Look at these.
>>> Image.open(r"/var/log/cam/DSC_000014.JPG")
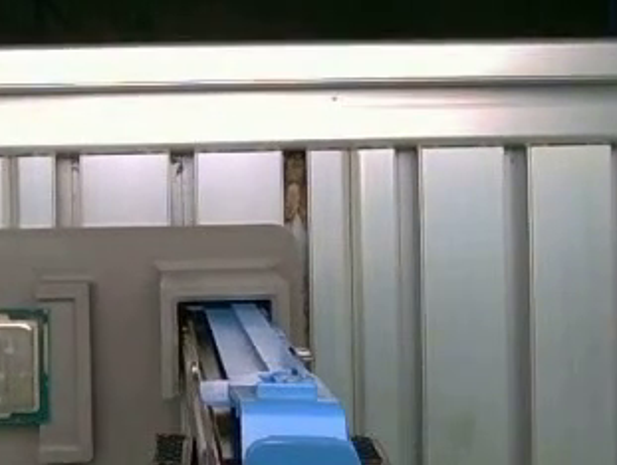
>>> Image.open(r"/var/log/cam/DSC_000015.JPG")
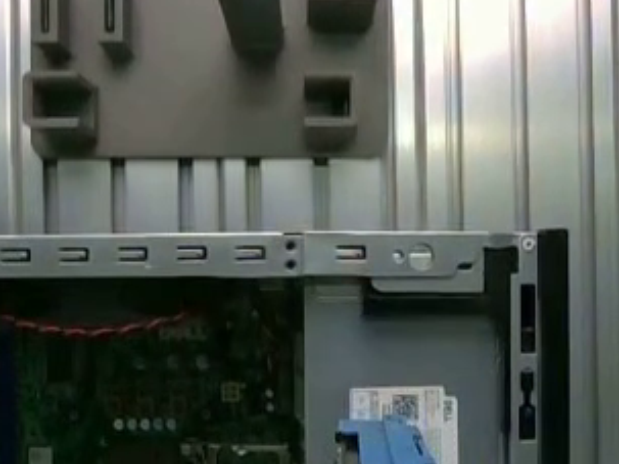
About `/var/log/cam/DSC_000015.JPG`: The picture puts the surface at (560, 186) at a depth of forty-eight centimetres.
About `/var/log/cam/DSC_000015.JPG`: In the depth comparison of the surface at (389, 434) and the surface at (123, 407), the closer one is the surface at (389, 434).
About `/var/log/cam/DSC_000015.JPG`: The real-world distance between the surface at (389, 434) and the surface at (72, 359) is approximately twenty-nine centimetres.
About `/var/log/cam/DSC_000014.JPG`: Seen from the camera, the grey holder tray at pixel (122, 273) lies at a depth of twenty-six centimetres.
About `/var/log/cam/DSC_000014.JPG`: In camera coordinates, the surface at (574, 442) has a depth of thirty centimetres.
